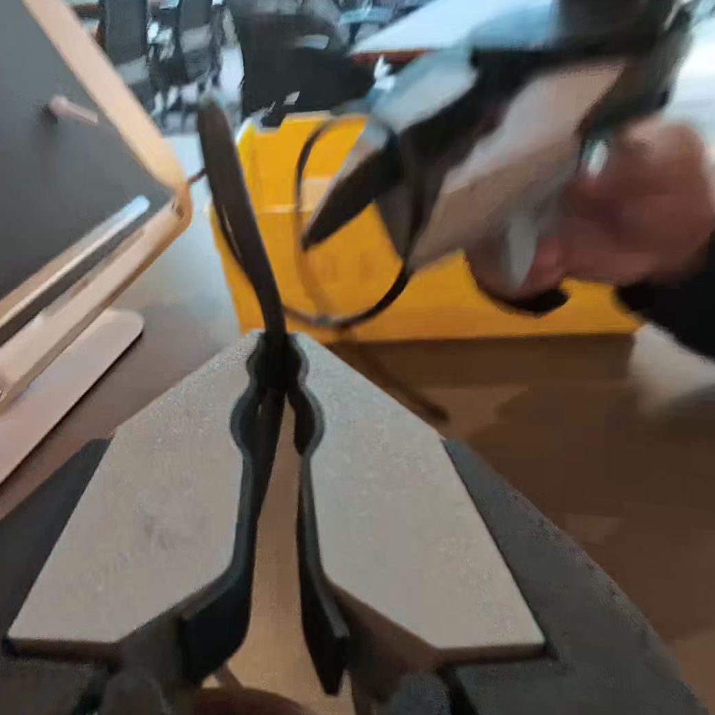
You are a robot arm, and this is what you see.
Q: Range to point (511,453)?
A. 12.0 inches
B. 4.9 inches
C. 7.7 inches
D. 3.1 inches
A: A.
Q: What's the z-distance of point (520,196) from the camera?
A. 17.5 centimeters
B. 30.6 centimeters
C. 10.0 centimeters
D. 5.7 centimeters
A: A.
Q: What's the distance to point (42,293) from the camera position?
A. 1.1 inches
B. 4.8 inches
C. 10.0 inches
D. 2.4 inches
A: C.
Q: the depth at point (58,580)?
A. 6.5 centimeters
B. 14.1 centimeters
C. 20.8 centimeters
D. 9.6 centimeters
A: A.
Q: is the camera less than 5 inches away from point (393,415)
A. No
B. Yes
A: B.
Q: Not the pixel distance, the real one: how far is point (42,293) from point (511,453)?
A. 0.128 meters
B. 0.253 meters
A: B.
